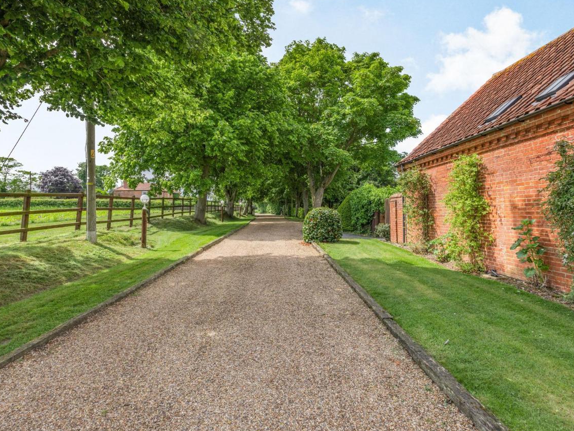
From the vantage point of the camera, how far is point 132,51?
5894mm

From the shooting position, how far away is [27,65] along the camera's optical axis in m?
5.45

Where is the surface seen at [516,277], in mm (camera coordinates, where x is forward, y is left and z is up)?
(6285, -4886, -1323)

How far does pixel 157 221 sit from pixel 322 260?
10.6m

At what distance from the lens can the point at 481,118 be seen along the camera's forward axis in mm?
8097

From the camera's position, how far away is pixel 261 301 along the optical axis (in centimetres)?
535

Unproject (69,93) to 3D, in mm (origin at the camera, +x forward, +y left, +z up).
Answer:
(6547, 4897, 2740)

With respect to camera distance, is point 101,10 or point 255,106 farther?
point 255,106

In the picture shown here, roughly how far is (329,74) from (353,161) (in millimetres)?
6692

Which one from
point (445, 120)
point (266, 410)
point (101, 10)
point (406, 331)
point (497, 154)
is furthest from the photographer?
point (445, 120)

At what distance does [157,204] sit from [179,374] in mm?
16450

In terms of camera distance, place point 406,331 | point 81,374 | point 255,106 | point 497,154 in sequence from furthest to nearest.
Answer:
1. point 255,106
2. point 497,154
3. point 406,331
4. point 81,374

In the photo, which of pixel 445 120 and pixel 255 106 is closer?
pixel 445 120

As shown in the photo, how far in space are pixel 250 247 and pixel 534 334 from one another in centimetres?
900

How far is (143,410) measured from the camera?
8.00 feet

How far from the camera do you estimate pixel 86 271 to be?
7.01m

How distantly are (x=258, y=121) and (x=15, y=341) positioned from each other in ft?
47.3

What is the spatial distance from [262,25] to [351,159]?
1002 cm

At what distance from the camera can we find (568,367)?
299 centimetres

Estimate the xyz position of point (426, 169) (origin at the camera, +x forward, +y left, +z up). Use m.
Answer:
(10.12, -4.80, 1.59)

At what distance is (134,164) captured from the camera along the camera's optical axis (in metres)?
16.6

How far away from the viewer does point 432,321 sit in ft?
13.6

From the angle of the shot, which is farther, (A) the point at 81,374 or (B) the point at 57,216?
(B) the point at 57,216
